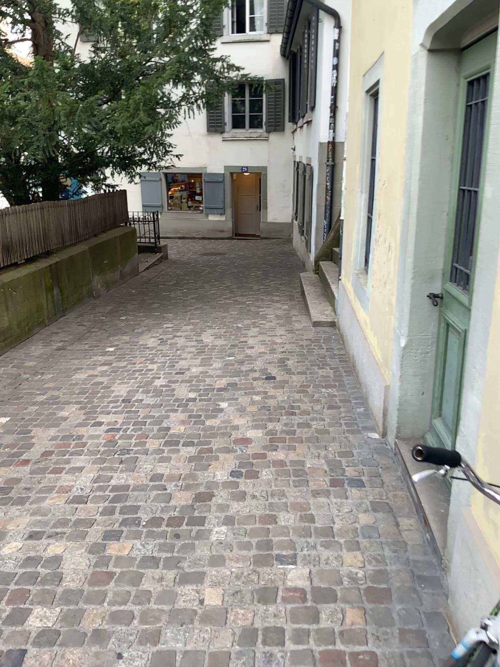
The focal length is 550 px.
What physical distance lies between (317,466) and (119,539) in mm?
1134

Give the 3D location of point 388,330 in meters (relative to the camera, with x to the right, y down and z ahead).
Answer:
(0.85, 0.03, 3.38)

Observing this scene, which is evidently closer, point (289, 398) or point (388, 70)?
point (388, 70)

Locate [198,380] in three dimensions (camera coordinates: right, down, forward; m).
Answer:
(-0.42, 0.44, 4.53)

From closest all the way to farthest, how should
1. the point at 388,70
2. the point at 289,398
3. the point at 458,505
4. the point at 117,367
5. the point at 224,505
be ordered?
the point at 458,505
the point at 224,505
the point at 388,70
the point at 289,398
the point at 117,367

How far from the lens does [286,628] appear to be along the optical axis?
1.95 metres

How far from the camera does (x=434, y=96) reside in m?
2.56

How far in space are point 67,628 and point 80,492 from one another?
965 mm

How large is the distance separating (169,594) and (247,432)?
1474 mm

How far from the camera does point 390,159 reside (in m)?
3.24

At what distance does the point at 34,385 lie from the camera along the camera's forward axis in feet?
15.2

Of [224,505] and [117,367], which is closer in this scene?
[224,505]

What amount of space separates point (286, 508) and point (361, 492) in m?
0.40

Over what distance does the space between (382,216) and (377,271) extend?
0.36 metres

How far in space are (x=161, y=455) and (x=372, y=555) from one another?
56.3 inches

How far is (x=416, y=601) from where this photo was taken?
6.69ft

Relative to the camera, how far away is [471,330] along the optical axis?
2021 mm

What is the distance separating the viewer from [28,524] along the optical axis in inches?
105

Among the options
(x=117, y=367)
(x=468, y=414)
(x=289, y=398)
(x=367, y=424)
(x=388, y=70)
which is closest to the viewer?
(x=468, y=414)

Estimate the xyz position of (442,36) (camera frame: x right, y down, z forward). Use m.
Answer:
(0.84, -1.26, 2.41)

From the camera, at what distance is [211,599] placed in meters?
2.12

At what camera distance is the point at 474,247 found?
229cm
